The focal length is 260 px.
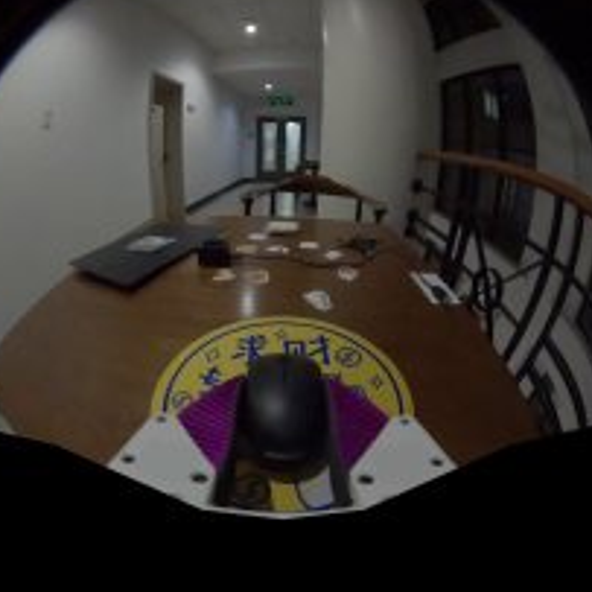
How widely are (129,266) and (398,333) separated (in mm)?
408

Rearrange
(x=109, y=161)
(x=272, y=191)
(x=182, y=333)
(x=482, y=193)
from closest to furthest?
(x=182, y=333)
(x=272, y=191)
(x=109, y=161)
(x=482, y=193)

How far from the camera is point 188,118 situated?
2807 mm

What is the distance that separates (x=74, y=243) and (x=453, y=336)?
7.467ft

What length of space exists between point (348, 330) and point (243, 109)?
6966 mm

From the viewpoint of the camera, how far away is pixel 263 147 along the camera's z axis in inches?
224.09

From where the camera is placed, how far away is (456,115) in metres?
3.076

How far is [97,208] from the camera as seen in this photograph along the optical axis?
5.268ft

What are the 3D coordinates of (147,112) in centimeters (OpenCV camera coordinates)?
(-160.5, -201.0, 185.8)

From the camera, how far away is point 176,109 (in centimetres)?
251.8

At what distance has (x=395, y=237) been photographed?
58.2 centimetres

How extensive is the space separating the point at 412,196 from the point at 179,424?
161.6 cm

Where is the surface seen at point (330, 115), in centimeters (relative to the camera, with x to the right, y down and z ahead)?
(24.5, -117.2, 134.6)

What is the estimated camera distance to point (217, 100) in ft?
11.772

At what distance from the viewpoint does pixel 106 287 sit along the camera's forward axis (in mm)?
317

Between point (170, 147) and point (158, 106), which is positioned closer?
point (158, 106)

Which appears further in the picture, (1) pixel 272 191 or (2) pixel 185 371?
(1) pixel 272 191

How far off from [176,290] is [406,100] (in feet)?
5.080

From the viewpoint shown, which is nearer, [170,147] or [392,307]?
[392,307]

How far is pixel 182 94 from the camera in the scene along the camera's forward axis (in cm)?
239.8

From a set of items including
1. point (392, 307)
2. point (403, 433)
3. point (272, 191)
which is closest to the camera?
point (403, 433)

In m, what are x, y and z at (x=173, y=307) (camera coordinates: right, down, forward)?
(-0.150, 0.015, 0.288)

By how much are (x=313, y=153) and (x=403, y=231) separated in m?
5.247
